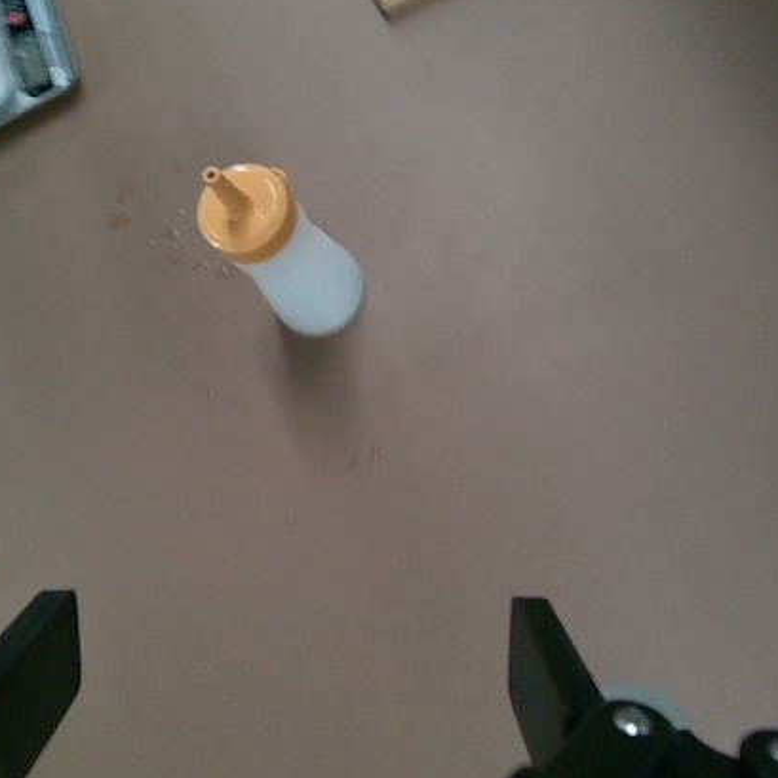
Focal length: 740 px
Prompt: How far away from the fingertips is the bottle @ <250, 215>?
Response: 274 millimetres.

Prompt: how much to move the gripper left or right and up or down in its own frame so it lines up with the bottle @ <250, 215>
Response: 41 millimetres to the left / 101 millimetres up.

